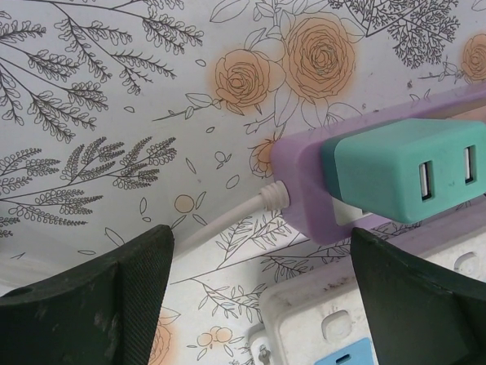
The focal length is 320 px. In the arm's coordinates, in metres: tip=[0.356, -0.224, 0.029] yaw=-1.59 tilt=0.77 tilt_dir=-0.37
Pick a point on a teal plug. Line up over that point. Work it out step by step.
Teal plug: at (407, 171)
Going straight down, the gripper lands at: (249, 223)
Gap right in the picture ≈ 0.026 m
Gap up in the picture ≈ 0.033 m
Picture right, in the arm's axes = (cos(yaw), sin(yaw)) = (cos(-1.59), sin(-1.59)) = (-0.019, -1.000)
Picture up, in the arm's axes = (-sin(yaw), cos(yaw)) = (1.000, -0.019)
Move = gap right * picture right + gap up * picture up = 0.026 * (-0.019, -1.000) + 0.033 * (1.000, -0.019) = (0.033, -0.027) m
Goal = tip + move = (0.356, -0.224) + (0.033, -0.027) = (0.389, -0.251) m
Length of the move = sqrt(0.033^2 + (-0.027)^2) = 0.043 m
Lined up already (within 0.02 m)? 0.043 >= 0.02, so no
